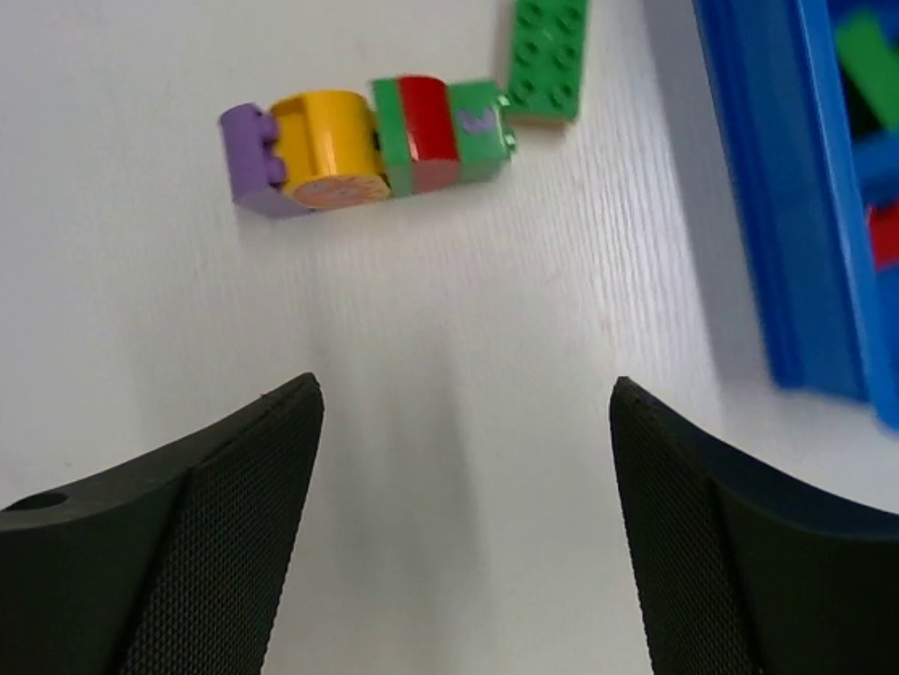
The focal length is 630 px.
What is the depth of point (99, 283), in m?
0.287
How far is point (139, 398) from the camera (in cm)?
28.8
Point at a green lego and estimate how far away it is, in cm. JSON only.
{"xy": [551, 8], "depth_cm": 26.2}
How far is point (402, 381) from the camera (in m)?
0.291
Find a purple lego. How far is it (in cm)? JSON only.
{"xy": [257, 173], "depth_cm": 22.8}
